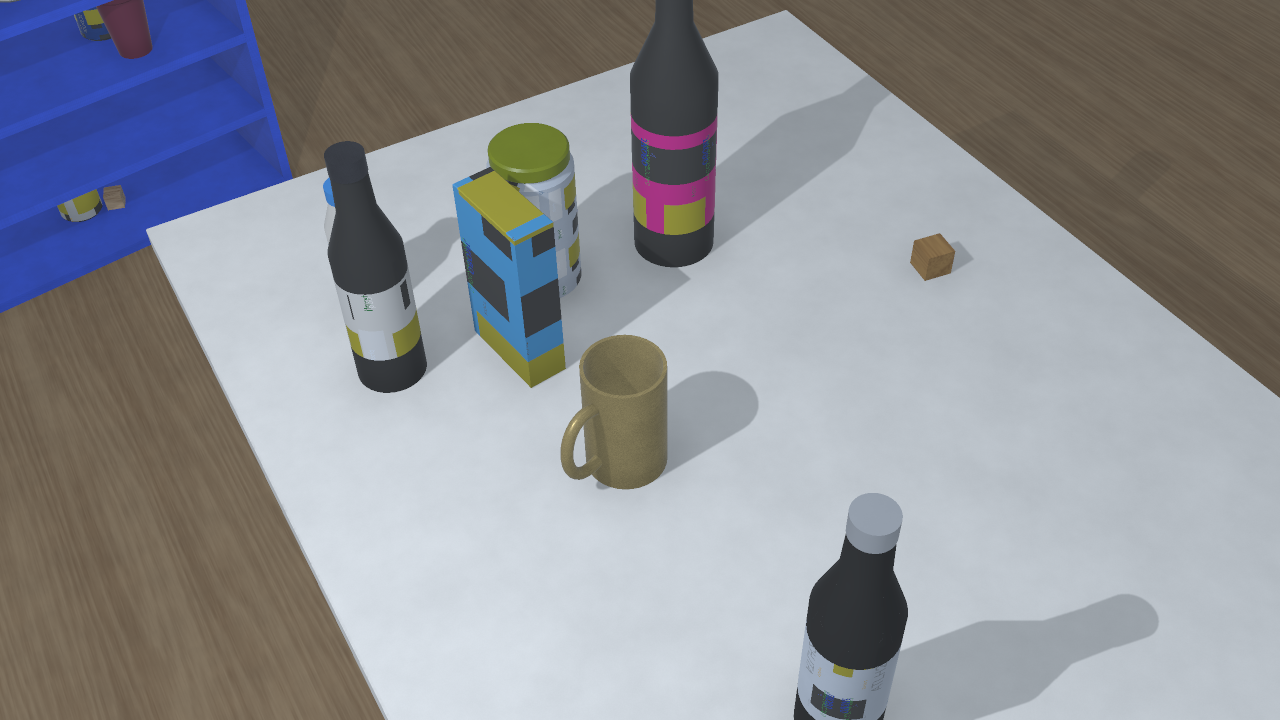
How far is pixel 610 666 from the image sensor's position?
0.920 metres

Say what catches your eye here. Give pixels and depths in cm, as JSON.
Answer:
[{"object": "bottle", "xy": [372, 278], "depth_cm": 101.4}]

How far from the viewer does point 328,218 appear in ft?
3.605

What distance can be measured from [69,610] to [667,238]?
113.0 cm

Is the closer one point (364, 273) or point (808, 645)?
point (808, 645)

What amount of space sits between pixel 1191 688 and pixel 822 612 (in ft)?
1.022

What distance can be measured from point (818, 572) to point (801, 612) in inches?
1.51

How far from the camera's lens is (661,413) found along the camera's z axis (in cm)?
98.9

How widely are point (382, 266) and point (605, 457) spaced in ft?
0.753

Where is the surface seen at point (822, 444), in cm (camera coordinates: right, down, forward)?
(14.9, 6.9, 105.9)

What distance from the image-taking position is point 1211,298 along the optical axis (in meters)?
2.204

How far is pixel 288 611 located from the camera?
1.801m

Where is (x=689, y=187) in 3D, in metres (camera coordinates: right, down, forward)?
(0.044, -0.153, 1.147)

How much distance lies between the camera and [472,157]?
4.379 feet

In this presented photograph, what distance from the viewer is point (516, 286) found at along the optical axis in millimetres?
1027

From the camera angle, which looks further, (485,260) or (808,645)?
(485,260)

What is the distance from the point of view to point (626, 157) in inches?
52.37

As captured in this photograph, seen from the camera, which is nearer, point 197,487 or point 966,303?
point 966,303
